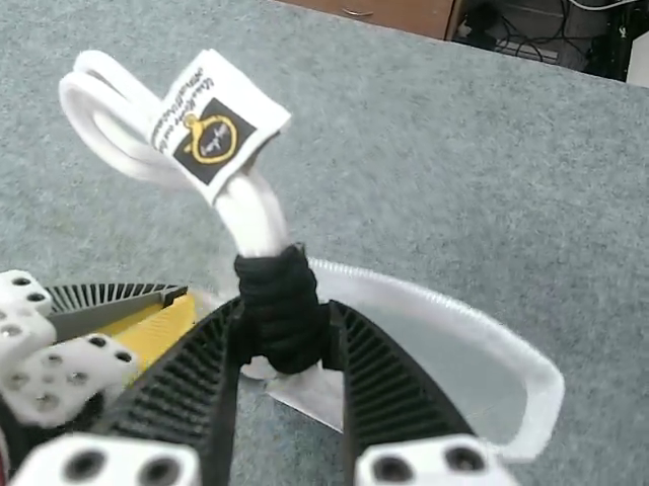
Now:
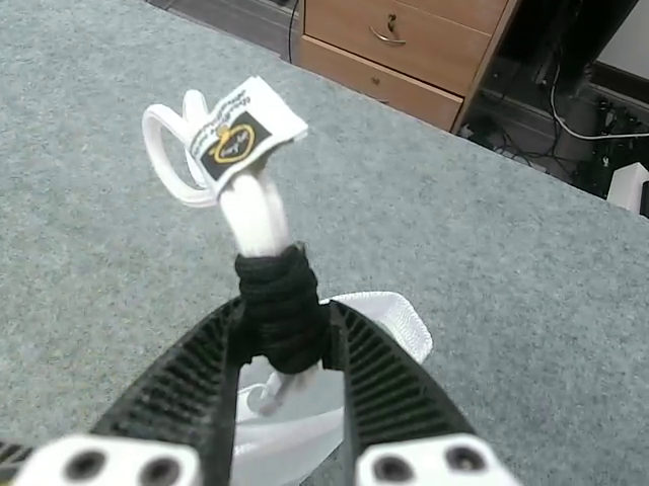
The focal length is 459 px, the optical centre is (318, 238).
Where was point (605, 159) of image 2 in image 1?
[622, 29]
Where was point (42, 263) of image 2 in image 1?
[32, 269]
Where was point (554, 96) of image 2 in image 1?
out of view
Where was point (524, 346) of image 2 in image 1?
[548, 264]
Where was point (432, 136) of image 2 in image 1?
[418, 47]
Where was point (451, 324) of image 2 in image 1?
[466, 255]
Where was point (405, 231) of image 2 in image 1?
[401, 162]
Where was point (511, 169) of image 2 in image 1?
[512, 68]
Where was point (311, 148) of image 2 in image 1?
[286, 89]
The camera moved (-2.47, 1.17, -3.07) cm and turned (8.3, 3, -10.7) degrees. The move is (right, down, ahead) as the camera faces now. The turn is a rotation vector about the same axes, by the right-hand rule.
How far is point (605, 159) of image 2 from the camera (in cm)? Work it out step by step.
Match in image 1: (622, 29)
Lens distortion: small
Corrected for the turn = (622, 29) rotated by (-8.3, -3, 10.7) degrees = (601, 162)
Shift in x = 601 - 605 = -4 px, too small to triangulate
Depth ≈ 124.2 cm
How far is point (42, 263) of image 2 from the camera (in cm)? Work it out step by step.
Match in image 1: (32, 269)
Lens distortion: small
Corrected for the turn = (32, 269) rotated by (-8.3, -3, 10.7) degrees = (-13, 280)
Shift in x = -13 - 42 = -55 px
Pixels from centre = -13 - 318 = -331 px
Depth = (focal length * move right - pixels from centre * move ahead) / shift = (459 * (-2.47) - (-331) * (-3.07)) / (-55) = (-1133.73 - 1016.17) / (-55) = -2149.9 / (-55) = 39.1 cm
